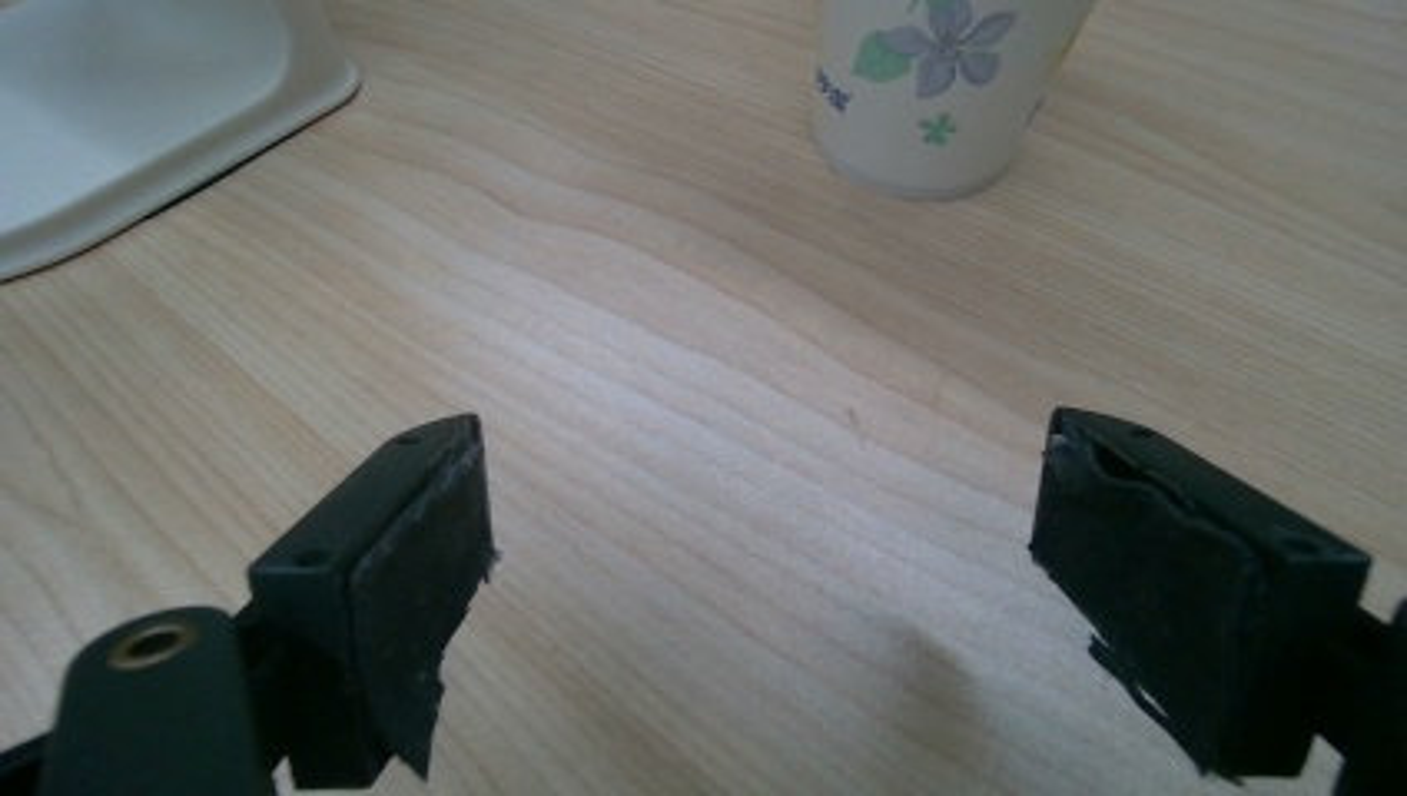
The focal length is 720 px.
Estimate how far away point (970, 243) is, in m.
0.172
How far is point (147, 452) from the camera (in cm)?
13.8
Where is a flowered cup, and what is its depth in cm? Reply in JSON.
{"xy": [934, 71], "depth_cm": 15.0}
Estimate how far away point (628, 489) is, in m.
0.134
